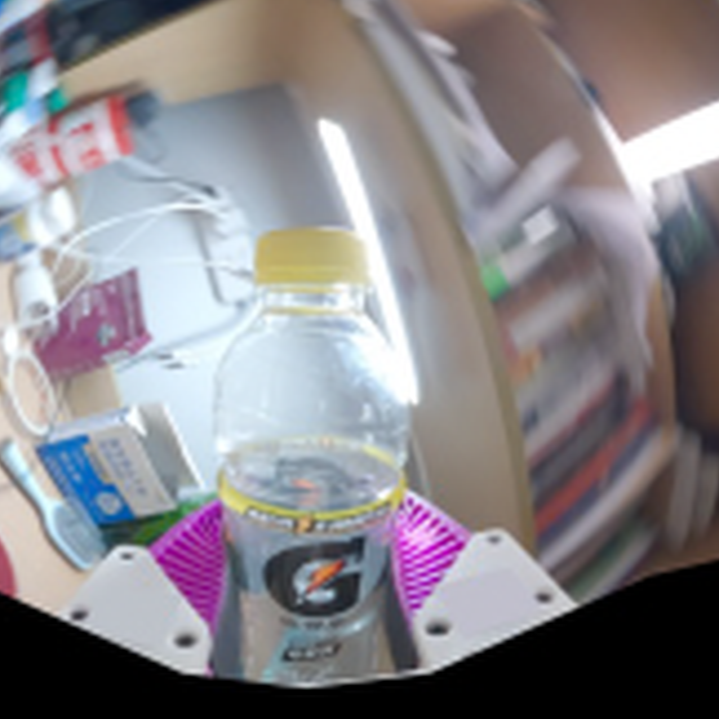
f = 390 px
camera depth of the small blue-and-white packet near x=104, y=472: 34cm
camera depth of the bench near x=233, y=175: 54cm
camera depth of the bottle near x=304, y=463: 9cm
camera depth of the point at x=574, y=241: 41cm
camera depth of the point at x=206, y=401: 58cm
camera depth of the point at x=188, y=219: 54cm
